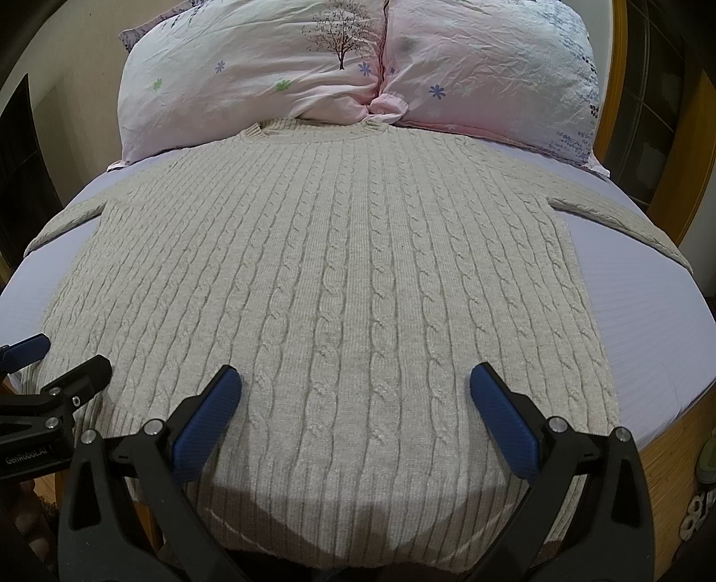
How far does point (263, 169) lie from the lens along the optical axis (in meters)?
0.257

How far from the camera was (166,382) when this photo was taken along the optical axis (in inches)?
4.23

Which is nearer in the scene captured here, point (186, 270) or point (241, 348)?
point (241, 348)

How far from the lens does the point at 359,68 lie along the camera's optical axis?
335 mm

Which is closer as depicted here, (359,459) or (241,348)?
(359,459)

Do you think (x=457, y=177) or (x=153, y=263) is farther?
(x=457, y=177)

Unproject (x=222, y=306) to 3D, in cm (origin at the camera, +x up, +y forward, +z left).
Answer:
(-0.5, 13.8, 7.0)

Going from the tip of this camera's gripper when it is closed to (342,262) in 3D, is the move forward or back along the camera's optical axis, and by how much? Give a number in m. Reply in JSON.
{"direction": "forward", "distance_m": 0.028}

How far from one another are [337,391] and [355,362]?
15mm

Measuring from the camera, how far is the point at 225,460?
0.088m

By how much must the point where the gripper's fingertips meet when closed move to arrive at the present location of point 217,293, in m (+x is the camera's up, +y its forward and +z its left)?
(0.038, 0.014, 0.077)

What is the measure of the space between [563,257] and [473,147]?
8.73 inches

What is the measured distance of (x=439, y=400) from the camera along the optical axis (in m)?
0.105

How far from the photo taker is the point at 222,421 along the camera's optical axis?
0.282ft

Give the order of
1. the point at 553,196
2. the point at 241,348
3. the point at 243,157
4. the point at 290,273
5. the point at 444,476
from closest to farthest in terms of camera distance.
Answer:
the point at 444,476, the point at 241,348, the point at 290,273, the point at 553,196, the point at 243,157

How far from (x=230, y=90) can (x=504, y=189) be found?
1.364ft

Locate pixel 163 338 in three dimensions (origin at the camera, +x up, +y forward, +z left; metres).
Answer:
(-0.022, 0.123, 0.102)

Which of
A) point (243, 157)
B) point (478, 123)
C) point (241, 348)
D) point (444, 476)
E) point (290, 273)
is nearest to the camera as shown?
point (444, 476)

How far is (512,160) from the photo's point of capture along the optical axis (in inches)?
11.51

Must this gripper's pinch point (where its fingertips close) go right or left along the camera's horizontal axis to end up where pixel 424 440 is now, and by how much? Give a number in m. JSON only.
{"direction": "right", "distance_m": 0.027}

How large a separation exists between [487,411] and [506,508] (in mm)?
45

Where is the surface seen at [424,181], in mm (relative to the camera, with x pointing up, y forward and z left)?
(105, 229, -65)

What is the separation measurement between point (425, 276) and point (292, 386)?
0.091 m

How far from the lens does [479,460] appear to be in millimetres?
87

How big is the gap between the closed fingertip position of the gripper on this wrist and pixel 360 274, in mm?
54

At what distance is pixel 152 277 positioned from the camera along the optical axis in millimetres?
154

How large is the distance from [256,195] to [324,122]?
0.247 metres
